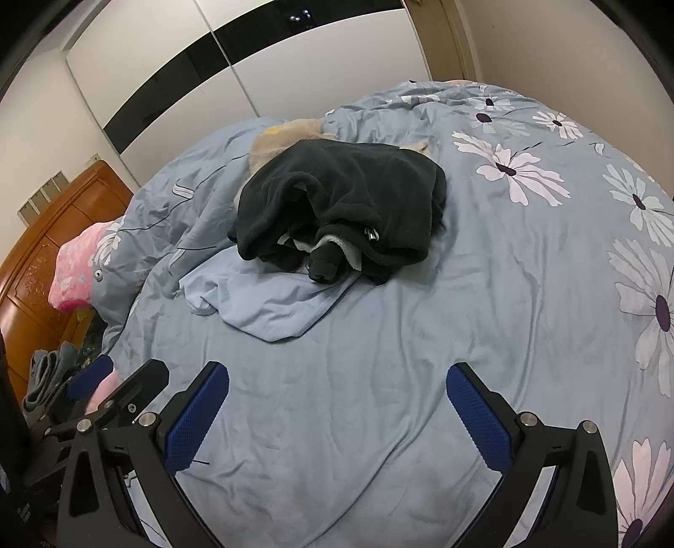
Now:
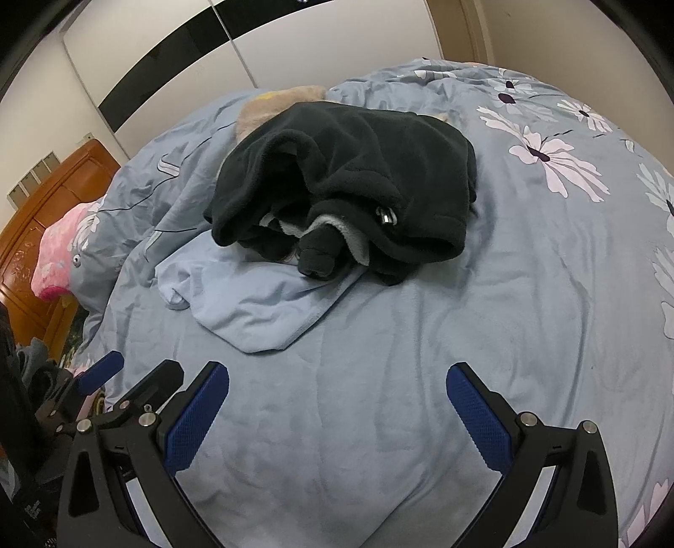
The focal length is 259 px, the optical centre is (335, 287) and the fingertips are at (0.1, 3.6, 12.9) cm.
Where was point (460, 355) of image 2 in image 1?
[430, 330]
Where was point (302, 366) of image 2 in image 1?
[314, 346]
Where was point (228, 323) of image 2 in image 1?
[254, 320]
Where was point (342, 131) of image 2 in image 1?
[338, 171]
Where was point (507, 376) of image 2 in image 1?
[467, 345]
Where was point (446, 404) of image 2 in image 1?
[422, 367]
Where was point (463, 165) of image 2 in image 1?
[428, 190]
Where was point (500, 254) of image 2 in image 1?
[460, 256]
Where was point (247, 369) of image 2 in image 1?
[270, 354]
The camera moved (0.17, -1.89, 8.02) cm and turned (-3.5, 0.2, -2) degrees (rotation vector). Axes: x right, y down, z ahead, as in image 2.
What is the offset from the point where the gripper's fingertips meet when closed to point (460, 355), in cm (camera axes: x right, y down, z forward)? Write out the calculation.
Match in image 1: (430, 330)
Lens distortion: too large to triangulate
Depth by eye ≈ 17.4 cm
Right of the camera ≈ 9.4 cm
Down from the camera ≈ 5.1 cm
From the fingertips = (right, down, depth) - fingertips = (9.4, 5.1, 17.4) - (0.1, 3.6, 12.9) = (9.3, 1.5, 4.5) cm
Would closing now pinch that exact spot? no
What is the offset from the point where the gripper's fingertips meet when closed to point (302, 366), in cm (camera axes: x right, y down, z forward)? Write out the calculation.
Match in image 1: (314, 346)
Lens distortion: small
Without the rotation = (314, 346) rotated by (3.5, -0.2, 2) degrees = (312, 329)
Parallax in y = 329 - 366 = -37 px
Pixels from centre = 329 - 287 = 42 px
Depth = (focal length × move down - pixels from centre × move ahead) / parallax = (259 × (-1.89) - 42 × 8.02) / (-37) = (-489.51 - 336.84) / (-37) = -826.35 / (-37) = 22.3 cm
Right of the camera ≈ -3.0 cm
Down from the camera ≈ 7.0 cm
From the fingertips = (right, down, depth) - fingertips = (-3.0, 7.0, 22.3) - (0.1, 3.6, 12.9) = (-3.1, 3.4, 9.4) cm
Would closing now pinch that exact spot? no
